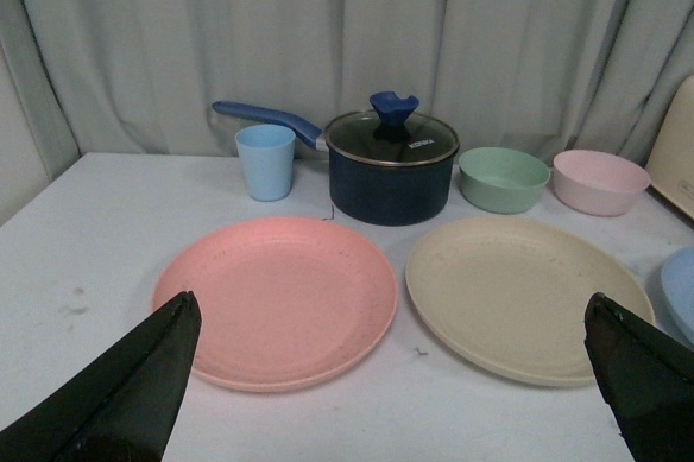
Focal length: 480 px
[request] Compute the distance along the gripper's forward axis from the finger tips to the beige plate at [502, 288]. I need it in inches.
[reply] about 11.5 in
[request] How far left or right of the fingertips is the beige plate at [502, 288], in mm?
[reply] right: 157 mm
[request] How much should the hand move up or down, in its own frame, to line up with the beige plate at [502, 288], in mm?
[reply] down: 251 mm
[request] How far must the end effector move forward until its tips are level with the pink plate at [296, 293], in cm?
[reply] about 28.1 cm
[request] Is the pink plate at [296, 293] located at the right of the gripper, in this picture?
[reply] no
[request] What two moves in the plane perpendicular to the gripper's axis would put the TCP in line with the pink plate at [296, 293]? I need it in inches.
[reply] left: 2.0 in, down: 9.8 in
